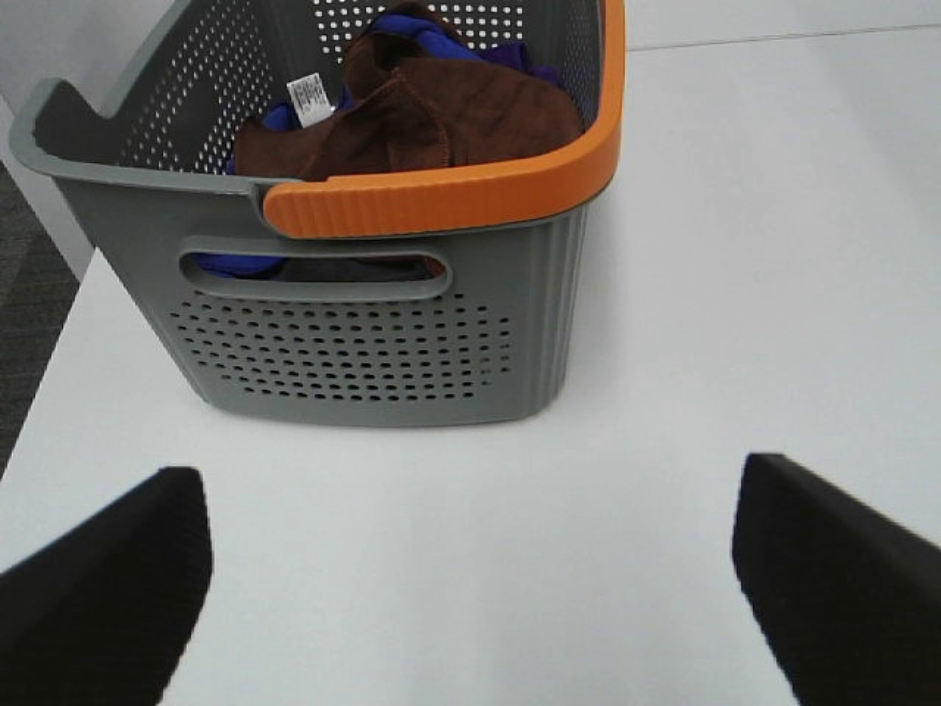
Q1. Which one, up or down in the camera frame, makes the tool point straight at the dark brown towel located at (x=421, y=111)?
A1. up

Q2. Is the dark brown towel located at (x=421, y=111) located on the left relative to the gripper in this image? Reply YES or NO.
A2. YES

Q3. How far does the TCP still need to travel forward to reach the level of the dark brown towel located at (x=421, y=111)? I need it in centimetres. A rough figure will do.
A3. 37 centimetres

